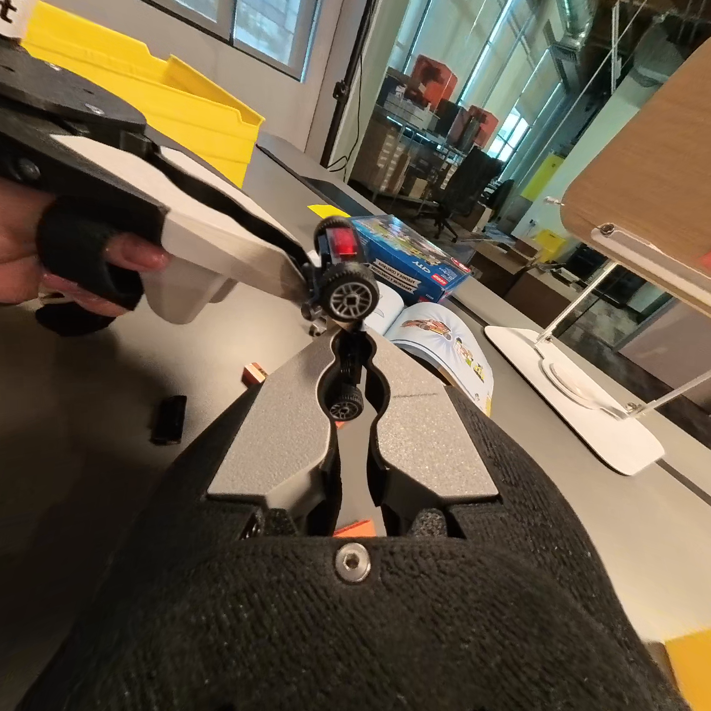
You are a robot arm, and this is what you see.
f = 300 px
Along the camera's viewing axis, the table at (96, 384) is 0.16 m out.
Along the camera's viewing axis, the surface at (464, 40) is 3.86 m out.
Along the camera's viewing axis, the surface at (377, 201) is 3.82 m out.
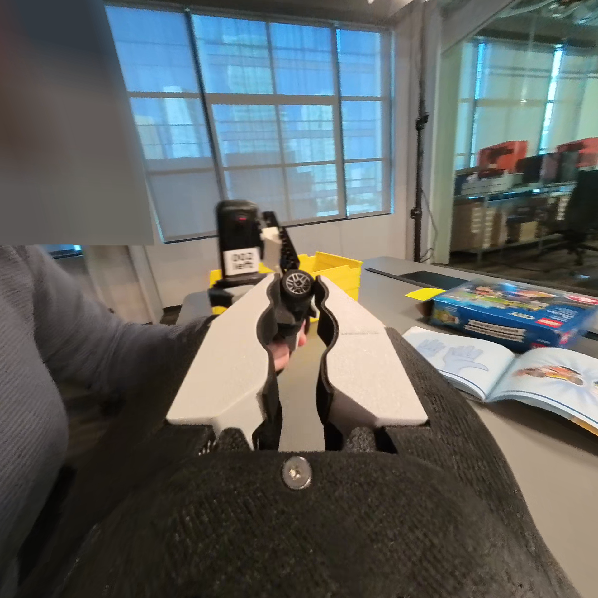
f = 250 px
Along the camera's viewing axis, the yellow bin at (336, 272) is 0.47 m out.
Along the camera's viewing axis, the surface at (117, 336) is 0.38 m out.
Along the camera's viewing axis, the toy wheel at (296, 284) is 0.14 m out.
